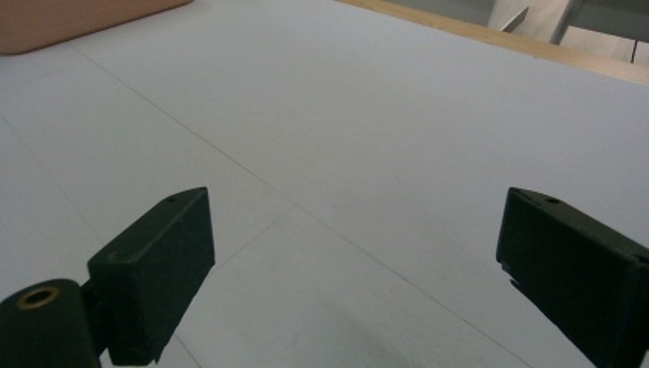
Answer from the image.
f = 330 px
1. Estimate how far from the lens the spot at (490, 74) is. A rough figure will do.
313 millimeters
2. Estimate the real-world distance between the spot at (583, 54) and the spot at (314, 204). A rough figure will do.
390 millimeters
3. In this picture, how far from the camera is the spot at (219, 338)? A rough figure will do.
150 millimeters
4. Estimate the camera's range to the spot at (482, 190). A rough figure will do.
210 millimeters
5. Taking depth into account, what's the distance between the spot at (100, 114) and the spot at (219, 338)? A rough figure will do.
227 millimeters
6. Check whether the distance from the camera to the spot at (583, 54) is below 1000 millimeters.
Yes
